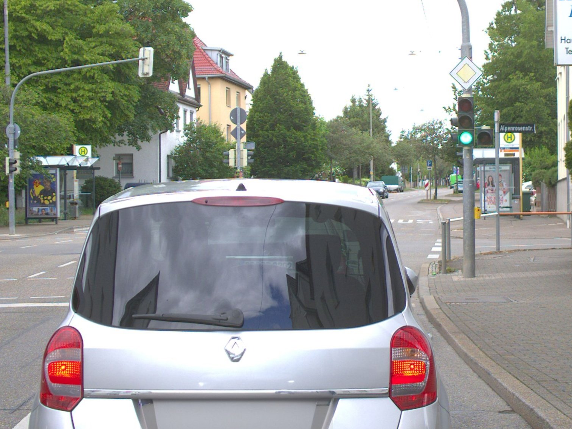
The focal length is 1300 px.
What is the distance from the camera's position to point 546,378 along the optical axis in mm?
9895

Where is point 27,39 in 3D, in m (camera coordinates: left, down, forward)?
(12.29, -8.23, 61.71)

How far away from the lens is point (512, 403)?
9266mm

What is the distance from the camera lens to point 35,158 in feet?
166

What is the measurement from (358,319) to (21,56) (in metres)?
58.9

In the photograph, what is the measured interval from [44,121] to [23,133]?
208 inches

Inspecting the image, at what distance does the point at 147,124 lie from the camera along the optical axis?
68772 mm

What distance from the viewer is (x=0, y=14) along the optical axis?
62790 millimetres

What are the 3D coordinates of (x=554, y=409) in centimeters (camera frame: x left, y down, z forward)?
(-177, 127, 850)

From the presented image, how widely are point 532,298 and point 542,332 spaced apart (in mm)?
4112

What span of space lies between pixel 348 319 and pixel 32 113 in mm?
46114

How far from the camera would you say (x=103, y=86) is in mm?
61676

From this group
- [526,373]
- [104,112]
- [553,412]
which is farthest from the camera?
[104,112]

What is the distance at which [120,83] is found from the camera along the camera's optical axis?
204 ft

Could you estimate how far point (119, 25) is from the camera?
6360 centimetres

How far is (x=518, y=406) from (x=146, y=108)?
59144mm

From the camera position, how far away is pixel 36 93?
175ft

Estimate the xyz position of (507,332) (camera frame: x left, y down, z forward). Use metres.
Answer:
(-2.26, 1.19, 13.21)

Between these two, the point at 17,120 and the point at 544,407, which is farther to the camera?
the point at 17,120

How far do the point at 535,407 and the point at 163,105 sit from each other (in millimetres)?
62275

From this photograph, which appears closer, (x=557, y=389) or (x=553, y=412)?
(x=553, y=412)

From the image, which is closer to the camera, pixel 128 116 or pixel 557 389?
pixel 557 389

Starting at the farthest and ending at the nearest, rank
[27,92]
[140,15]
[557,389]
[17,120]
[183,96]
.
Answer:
[183,96], [140,15], [27,92], [17,120], [557,389]
